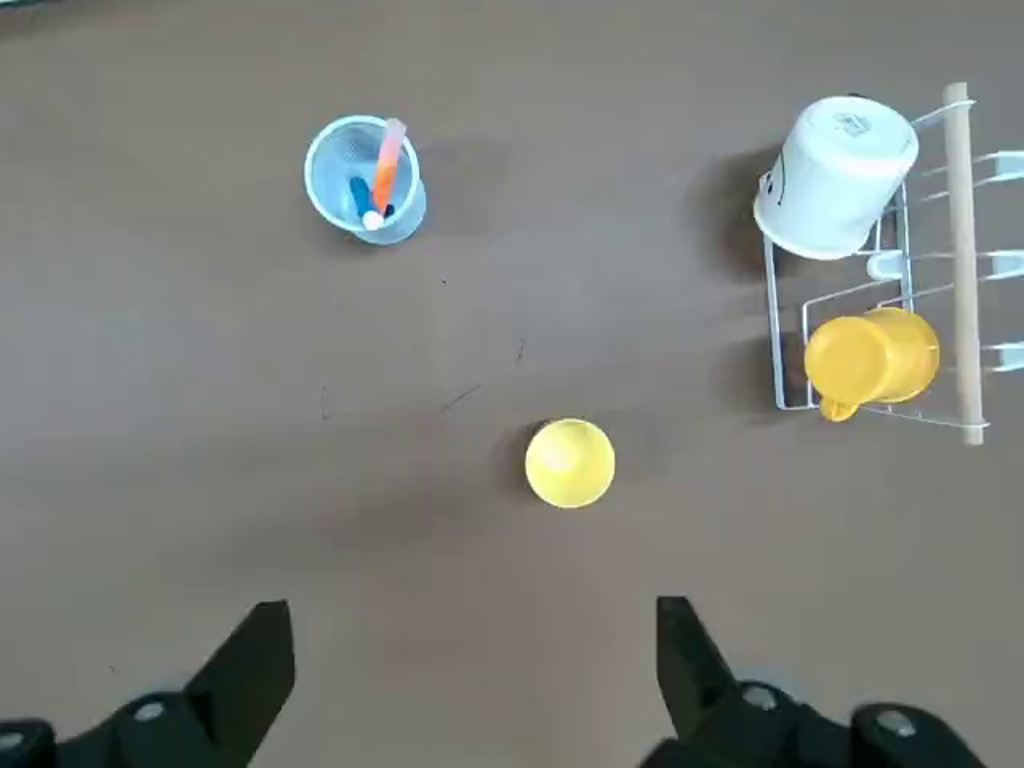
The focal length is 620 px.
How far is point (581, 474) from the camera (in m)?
0.541
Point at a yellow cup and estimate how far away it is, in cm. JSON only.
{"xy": [572, 461], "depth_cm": 54.5}
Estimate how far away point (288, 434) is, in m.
0.599
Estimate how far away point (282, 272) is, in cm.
58.4
